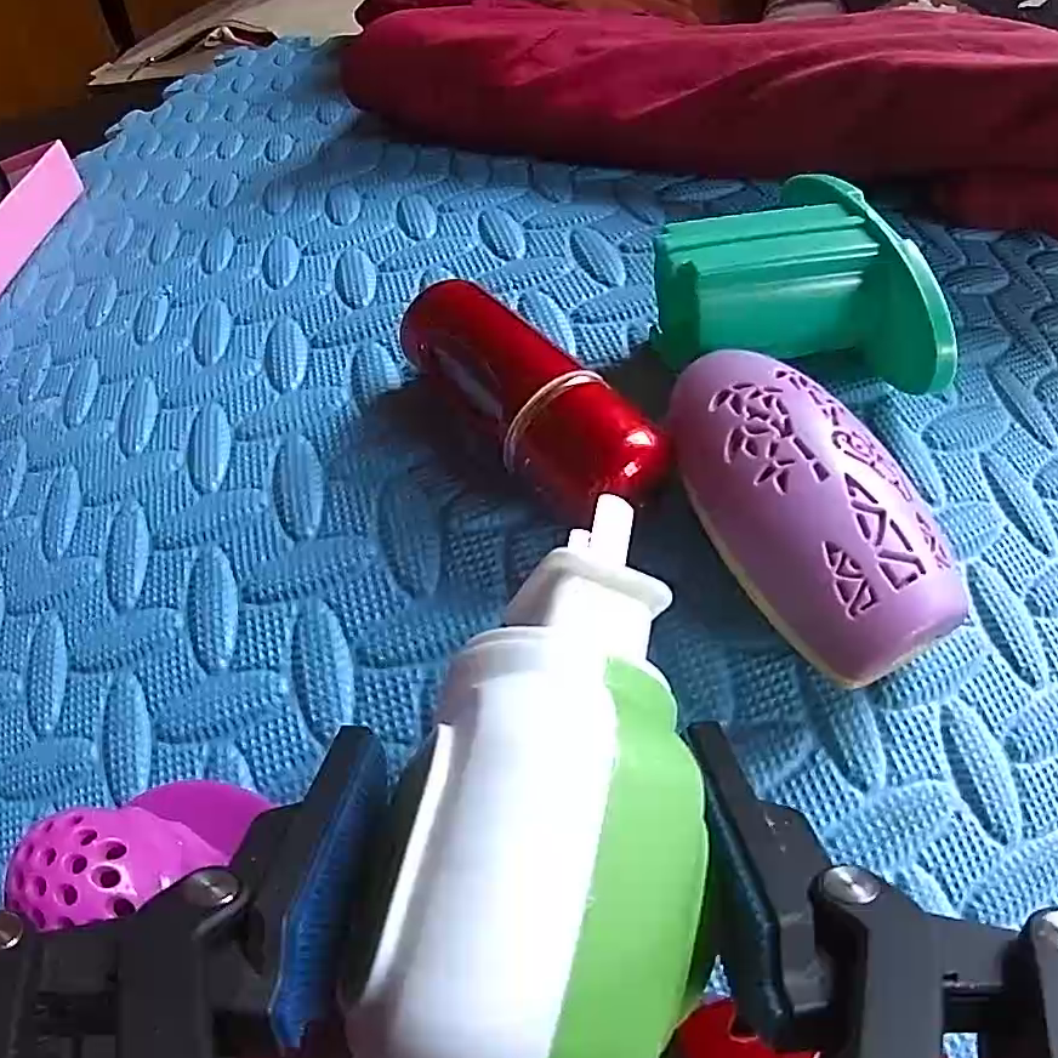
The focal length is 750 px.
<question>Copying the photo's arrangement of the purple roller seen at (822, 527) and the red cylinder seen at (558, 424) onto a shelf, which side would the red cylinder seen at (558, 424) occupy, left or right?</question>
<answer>left</answer>
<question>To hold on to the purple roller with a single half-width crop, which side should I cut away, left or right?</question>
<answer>left</answer>
